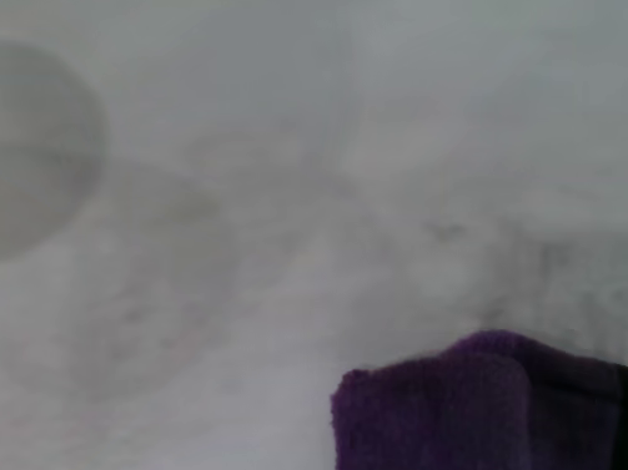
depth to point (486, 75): 24.3 centimetres.
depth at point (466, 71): 24.3 centimetres.
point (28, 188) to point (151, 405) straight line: 7.6 centimetres.
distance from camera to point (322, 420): 22.9 centimetres.
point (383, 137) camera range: 23.9 centimetres.
